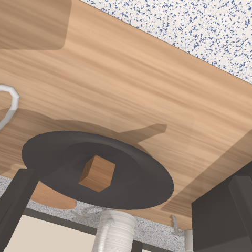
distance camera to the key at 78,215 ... 0.421 m
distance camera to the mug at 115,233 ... 0.330 m
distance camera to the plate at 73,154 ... 0.227 m
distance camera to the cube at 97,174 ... 0.207 m
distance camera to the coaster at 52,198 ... 0.357 m
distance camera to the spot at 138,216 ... 0.366 m
